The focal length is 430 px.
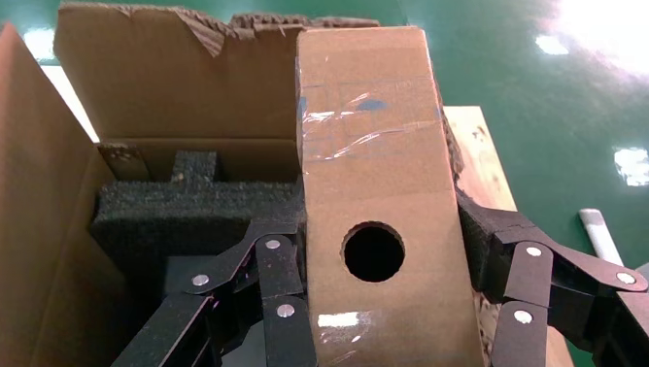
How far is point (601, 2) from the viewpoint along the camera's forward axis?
183.4 centimetres

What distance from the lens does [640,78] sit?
1.617 meters

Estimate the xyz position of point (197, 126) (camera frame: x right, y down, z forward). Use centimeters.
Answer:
(-12.6, -5.7, 43.1)

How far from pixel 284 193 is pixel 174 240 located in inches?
4.76

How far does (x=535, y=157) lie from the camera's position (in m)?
1.371

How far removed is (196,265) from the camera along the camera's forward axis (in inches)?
17.90

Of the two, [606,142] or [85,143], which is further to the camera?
[606,142]

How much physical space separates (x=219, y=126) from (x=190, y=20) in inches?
4.69

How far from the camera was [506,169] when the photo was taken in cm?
133.7

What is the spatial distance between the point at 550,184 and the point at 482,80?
1.505 ft

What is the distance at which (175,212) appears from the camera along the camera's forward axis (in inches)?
15.83

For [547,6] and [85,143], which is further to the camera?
[547,6]

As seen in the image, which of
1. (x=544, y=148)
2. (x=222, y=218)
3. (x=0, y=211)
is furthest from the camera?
(x=544, y=148)

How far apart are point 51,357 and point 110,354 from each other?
106 mm

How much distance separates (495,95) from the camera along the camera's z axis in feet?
4.896

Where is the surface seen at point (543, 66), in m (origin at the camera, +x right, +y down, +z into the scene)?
(0.853, -0.457, 1.594)

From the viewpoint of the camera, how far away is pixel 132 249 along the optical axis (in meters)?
0.439

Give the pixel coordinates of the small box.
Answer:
(368, 122)

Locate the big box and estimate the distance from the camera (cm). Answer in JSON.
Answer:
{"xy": [4, 240], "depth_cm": 29.4}
